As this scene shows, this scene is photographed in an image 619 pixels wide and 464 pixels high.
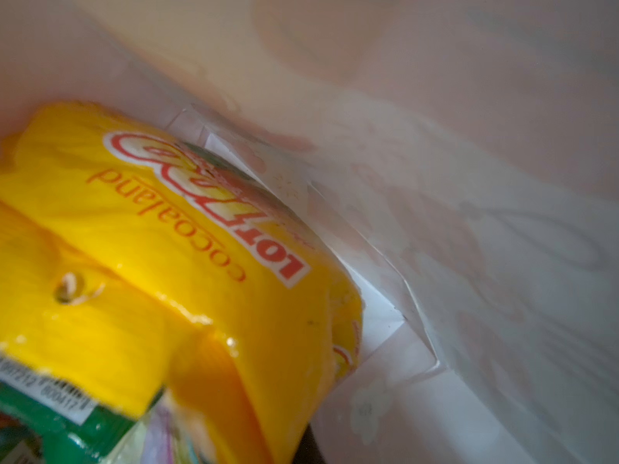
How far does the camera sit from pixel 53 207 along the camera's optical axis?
0.059 metres

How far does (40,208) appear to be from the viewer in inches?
2.29

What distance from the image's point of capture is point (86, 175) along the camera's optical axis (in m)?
0.065

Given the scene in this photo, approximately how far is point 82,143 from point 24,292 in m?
0.043

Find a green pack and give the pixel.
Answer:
[24,393]

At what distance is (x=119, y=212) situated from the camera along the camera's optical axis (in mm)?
62

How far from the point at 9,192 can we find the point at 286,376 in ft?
0.283

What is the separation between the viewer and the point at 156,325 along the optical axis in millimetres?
61

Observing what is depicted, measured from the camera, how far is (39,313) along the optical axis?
0.179 feet

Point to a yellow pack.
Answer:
(163,261)

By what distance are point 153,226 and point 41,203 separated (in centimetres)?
2.9

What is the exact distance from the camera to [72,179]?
0.209 feet

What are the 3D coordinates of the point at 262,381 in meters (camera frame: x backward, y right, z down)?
(-0.066, -0.013, 0.036)

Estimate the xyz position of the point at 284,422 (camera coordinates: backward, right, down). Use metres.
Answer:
(-0.064, -0.006, 0.045)

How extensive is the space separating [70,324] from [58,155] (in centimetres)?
4.7

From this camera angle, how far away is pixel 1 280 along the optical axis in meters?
0.053
